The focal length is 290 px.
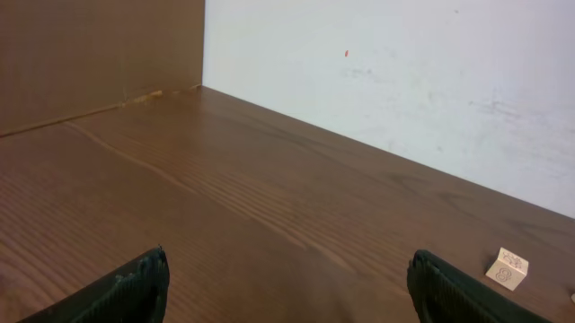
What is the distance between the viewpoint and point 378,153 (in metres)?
0.597

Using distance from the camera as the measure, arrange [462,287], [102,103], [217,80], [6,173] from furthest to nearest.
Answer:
1. [217,80]
2. [102,103]
3. [6,173]
4. [462,287]

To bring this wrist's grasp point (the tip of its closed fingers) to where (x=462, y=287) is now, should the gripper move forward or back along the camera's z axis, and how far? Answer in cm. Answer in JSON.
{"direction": "back", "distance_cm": 2.7}

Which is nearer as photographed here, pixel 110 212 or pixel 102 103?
pixel 110 212

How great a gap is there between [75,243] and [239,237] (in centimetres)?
16.4

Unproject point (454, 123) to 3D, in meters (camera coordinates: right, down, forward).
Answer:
(0.303, -0.072, 0.534)

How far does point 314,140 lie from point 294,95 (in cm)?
13.1

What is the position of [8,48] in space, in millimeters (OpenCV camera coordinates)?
(-393, -159, 405)

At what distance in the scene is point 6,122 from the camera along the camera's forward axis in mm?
429

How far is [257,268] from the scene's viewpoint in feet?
0.993

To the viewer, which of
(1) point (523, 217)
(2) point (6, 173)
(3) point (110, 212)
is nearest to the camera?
(3) point (110, 212)

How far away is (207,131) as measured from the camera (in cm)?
54.7

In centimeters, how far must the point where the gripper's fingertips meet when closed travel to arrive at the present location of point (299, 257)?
24.1

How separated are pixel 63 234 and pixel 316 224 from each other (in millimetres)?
279

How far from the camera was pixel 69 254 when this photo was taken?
0.278 meters

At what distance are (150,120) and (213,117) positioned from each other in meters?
0.121

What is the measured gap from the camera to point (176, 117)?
57.8cm

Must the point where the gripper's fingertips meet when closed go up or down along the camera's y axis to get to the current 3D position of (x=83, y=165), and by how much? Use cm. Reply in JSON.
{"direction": "up", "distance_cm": 2.9}

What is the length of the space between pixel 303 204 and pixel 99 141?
33.6 centimetres

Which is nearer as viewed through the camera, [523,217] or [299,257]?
[299,257]

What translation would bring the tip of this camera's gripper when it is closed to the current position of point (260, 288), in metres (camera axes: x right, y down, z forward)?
(-0.027, 0.090, 0.189)

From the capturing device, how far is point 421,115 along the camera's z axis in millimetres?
554

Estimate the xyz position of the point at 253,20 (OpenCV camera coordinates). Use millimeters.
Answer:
(-79, -312, 637)

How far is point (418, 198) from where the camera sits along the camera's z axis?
1.551 feet

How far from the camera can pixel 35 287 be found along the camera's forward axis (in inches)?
9.70

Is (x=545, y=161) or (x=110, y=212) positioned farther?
(x=545, y=161)

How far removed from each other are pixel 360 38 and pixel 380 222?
13.88 inches
